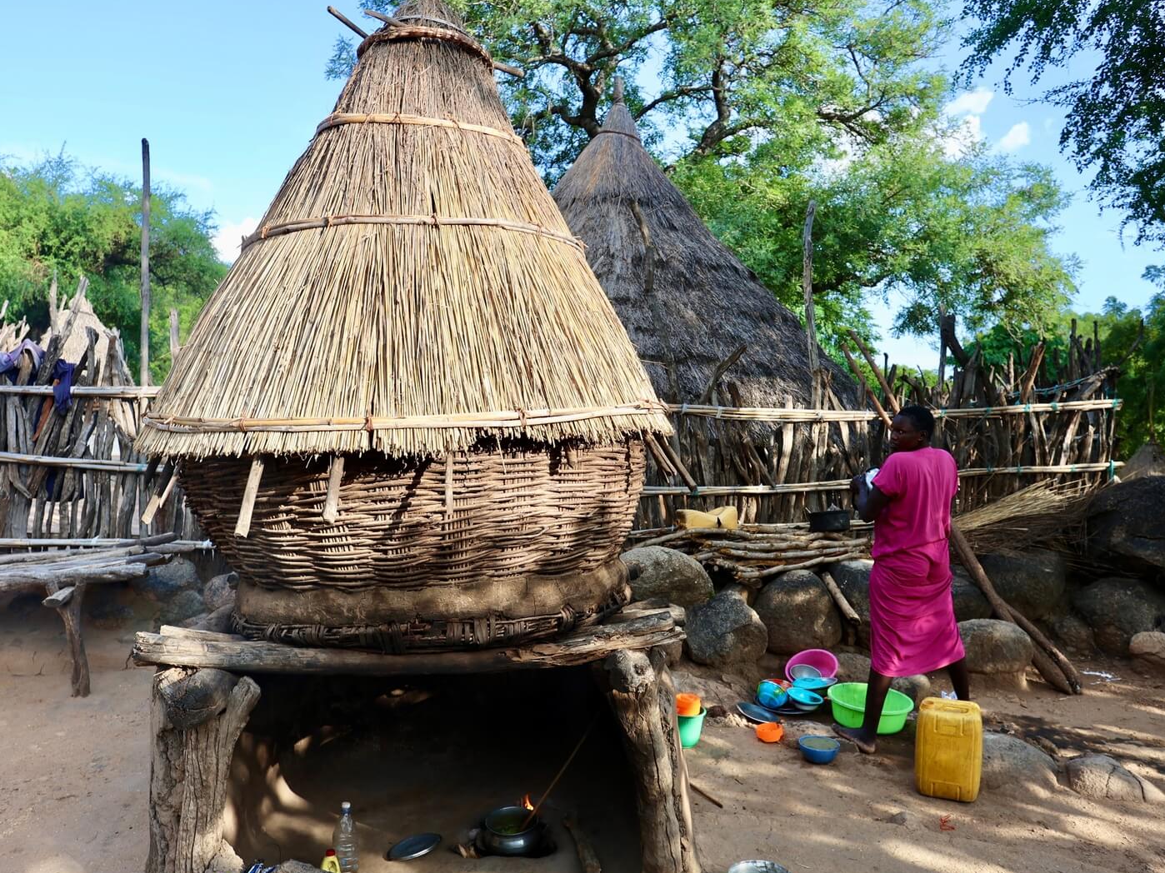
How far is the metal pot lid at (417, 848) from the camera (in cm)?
322.3
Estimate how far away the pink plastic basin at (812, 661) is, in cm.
531.2
